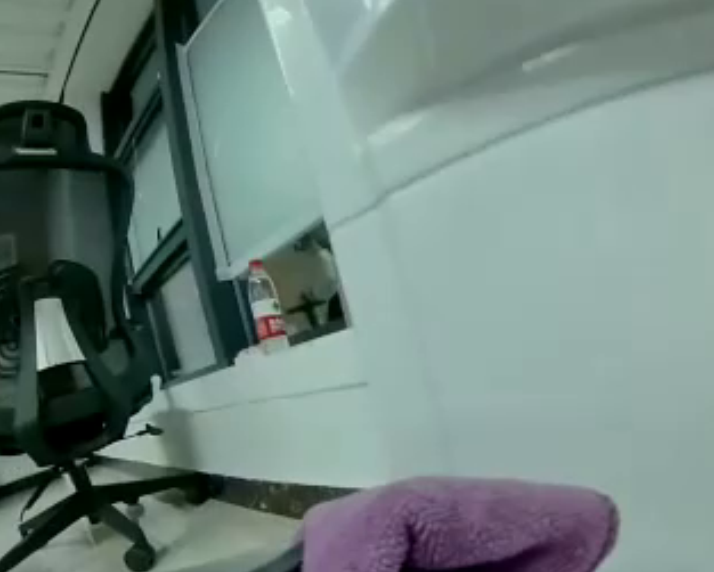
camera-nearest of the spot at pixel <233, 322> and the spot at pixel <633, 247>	the spot at pixel <633, 247>
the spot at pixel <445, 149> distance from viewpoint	106 mm
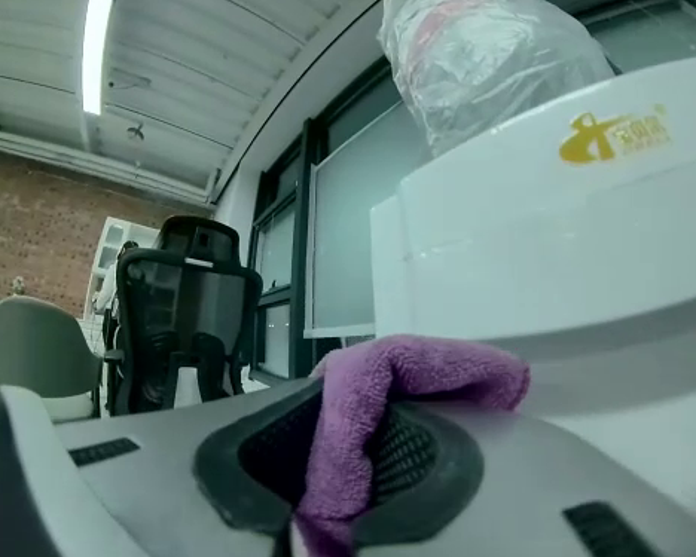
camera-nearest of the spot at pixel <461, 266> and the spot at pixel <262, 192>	the spot at pixel <461, 266>
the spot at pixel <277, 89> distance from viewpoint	1518 mm
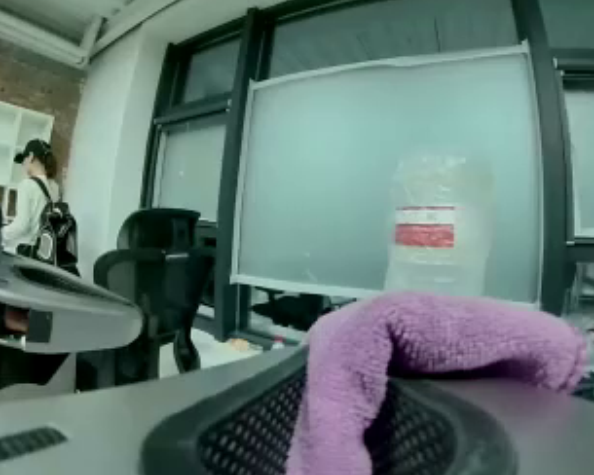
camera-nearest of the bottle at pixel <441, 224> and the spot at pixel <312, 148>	the bottle at pixel <441, 224>
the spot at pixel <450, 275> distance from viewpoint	627 mm
